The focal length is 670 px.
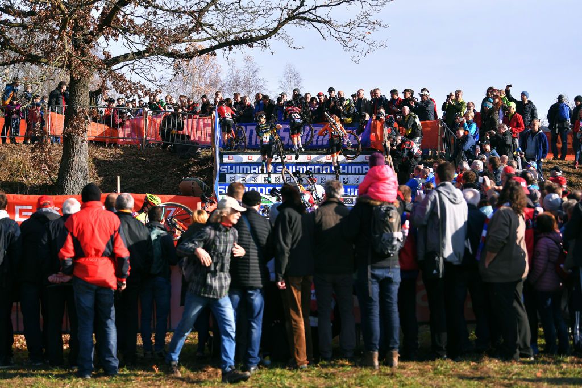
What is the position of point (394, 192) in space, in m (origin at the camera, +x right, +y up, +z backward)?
(1.10, 0.02, -7.20)

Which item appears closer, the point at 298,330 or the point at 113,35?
the point at 298,330

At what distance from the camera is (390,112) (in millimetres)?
20375

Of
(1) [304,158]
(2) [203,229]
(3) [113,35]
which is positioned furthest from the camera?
(1) [304,158]

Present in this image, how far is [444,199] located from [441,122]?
13.2 metres

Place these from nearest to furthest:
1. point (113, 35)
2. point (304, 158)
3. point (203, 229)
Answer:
1. point (203, 229)
2. point (113, 35)
3. point (304, 158)

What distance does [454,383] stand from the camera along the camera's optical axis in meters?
6.70

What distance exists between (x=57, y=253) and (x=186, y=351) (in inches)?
76.2

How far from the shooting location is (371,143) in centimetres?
1970

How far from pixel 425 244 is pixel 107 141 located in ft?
58.7

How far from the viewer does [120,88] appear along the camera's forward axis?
54.4ft

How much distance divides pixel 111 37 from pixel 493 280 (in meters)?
12.6

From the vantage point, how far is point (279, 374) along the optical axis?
23.1 feet

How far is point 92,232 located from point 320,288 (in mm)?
2469

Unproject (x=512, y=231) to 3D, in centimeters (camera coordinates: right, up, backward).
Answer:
(235, -40, -715)

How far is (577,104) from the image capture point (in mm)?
20109

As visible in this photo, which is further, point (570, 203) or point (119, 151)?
point (119, 151)

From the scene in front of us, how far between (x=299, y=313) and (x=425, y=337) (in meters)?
2.24

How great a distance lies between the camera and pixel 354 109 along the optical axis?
21.2 metres

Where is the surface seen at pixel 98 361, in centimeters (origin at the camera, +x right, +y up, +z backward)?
(-218, -189, -762)

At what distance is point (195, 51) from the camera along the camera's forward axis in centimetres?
1827

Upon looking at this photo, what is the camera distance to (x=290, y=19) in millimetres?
19797

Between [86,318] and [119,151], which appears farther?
[119,151]
